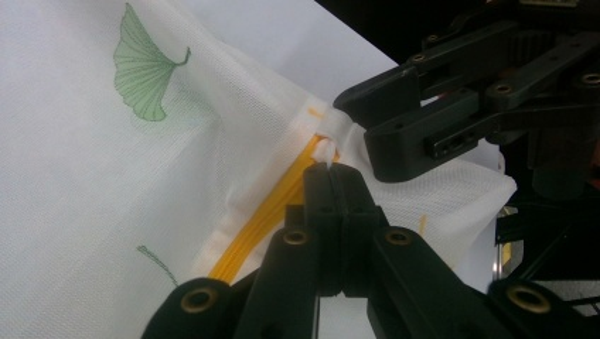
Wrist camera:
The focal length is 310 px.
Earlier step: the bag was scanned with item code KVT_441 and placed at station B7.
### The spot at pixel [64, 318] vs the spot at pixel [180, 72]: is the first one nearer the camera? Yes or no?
Yes

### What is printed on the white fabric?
It has a green fan-shaped leaf with fine lines printed on it.

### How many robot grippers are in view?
Two grippers are in view.

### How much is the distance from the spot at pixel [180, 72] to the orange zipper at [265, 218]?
9.2 cm

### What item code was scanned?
KVT_441

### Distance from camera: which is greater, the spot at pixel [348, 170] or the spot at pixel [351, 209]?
The spot at pixel [348, 170]

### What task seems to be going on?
Handling a zipper on white fabric

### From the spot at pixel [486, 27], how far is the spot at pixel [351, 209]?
15.5 cm

